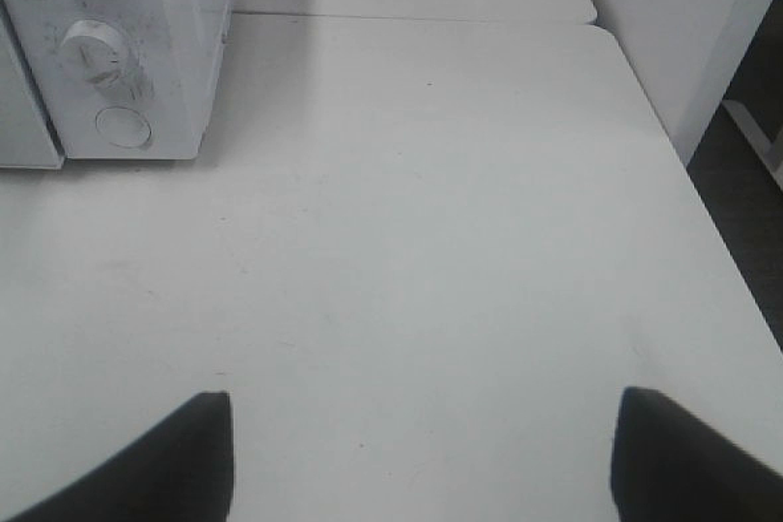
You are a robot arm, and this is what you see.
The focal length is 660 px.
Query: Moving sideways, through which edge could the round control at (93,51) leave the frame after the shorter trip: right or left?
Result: left
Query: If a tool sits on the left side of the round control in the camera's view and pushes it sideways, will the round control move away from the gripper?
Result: no
